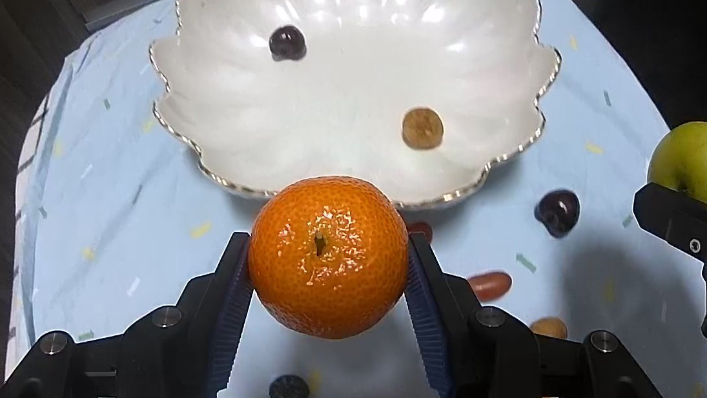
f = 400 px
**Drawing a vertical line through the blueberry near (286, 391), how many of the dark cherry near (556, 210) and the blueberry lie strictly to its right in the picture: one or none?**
One

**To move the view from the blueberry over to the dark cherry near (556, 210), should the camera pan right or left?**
Right

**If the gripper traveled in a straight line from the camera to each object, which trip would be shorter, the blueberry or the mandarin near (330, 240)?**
The mandarin

